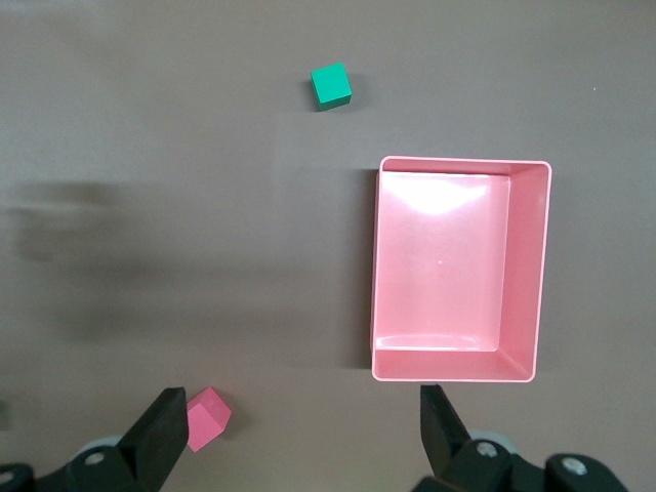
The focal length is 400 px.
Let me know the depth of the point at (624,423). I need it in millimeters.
Depth: 695 mm.
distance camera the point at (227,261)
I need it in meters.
Roughly 0.653 m from the viewpoint.
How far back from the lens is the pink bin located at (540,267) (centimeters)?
I'd estimate 58.3 cm.
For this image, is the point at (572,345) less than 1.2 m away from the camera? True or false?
true
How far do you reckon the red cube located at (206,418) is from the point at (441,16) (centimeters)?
Somewhere around 72.6 cm.
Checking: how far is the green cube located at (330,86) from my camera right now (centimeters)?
58.9 cm.
